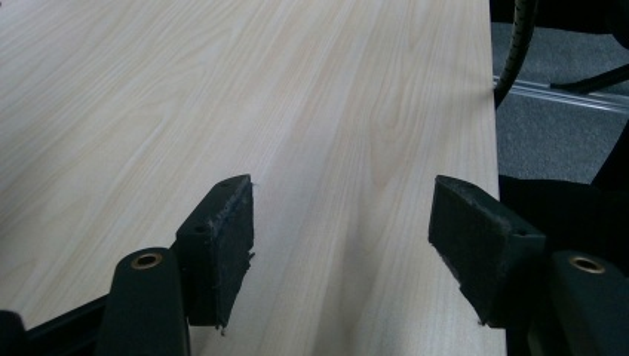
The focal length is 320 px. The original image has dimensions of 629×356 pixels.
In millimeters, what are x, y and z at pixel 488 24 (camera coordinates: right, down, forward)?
(167, -147, 306)

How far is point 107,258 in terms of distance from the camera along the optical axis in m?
0.17

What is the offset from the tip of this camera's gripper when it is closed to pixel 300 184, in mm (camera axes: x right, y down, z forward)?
(-18, -4, 85)

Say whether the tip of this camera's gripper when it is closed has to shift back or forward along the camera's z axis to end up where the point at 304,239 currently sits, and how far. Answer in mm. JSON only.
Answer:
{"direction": "forward", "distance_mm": 63}

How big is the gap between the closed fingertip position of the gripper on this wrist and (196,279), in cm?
5.7

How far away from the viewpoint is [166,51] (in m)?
0.28

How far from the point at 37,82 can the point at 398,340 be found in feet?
1.07

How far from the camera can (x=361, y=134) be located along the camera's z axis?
0.22 metres

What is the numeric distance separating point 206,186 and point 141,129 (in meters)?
0.07

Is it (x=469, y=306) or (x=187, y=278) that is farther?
(x=469, y=306)

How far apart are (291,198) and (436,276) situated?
90 mm

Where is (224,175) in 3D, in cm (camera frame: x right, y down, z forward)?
(-5.7, -0.2, 20.3)

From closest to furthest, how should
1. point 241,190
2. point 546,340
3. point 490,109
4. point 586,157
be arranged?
1. point 546,340
2. point 241,190
3. point 490,109
4. point 586,157

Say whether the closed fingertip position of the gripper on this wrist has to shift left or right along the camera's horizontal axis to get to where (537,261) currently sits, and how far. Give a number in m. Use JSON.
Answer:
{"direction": "right", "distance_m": 0.038}

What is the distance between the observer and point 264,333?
149mm

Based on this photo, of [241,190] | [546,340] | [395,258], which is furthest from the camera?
[395,258]

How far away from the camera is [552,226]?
10.95 inches

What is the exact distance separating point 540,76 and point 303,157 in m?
1.53

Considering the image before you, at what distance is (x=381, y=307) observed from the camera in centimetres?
15.5

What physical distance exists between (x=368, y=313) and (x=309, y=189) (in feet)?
0.26

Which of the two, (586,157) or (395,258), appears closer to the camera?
(395,258)

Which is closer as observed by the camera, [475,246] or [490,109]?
[475,246]

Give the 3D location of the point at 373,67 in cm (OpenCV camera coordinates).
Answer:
(4.8, -9.2, 26.7)

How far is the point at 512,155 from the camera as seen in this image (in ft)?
3.55

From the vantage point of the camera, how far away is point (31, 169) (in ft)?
0.68

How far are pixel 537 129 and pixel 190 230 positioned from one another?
1.38 meters

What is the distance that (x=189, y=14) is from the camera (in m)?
0.32
